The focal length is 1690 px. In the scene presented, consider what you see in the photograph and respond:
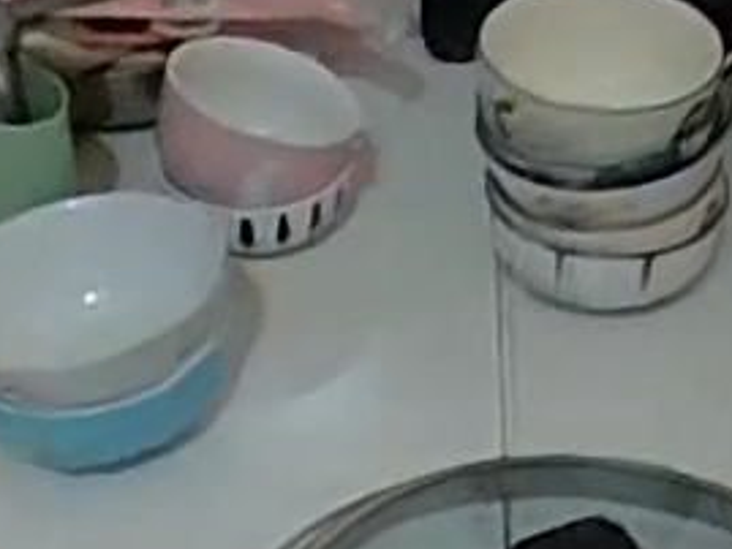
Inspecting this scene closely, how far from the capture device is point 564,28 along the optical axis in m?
0.83

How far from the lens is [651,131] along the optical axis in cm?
81.9

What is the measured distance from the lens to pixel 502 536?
825 millimetres

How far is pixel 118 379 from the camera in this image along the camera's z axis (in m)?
0.76

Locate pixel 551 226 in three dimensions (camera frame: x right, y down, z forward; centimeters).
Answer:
(9.3, -2.4, 84.7)

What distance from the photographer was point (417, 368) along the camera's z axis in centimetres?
95.9

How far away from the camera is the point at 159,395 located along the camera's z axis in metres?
0.78

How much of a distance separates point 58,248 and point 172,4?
0.22 m

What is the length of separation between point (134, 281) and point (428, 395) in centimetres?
19.9

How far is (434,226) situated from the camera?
0.97 m

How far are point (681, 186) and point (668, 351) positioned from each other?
7.23 inches

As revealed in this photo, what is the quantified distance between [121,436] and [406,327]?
21.8 centimetres

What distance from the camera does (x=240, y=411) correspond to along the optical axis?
89.1 cm

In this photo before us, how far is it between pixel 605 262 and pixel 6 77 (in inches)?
13.38

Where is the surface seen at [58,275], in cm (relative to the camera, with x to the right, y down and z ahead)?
(-15.2, 0.1, 83.0)

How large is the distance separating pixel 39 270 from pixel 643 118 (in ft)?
0.99

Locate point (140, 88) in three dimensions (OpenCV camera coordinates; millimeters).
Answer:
(-133, -109, 987)

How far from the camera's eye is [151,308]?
830mm
